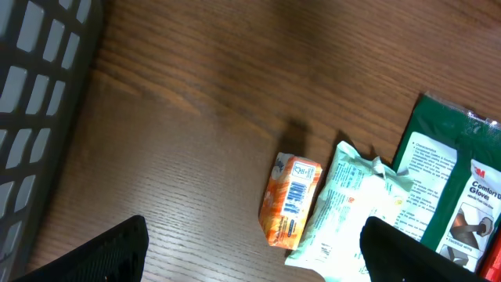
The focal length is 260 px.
(1) Along the approach vector, what's the offset from the TCP to the package near x=296, y=171?
Solution: approximately 10.1 centimetres
(2) How should I move, left or right, to get my gripper in line with the package near x=296, y=171?
Solution: right
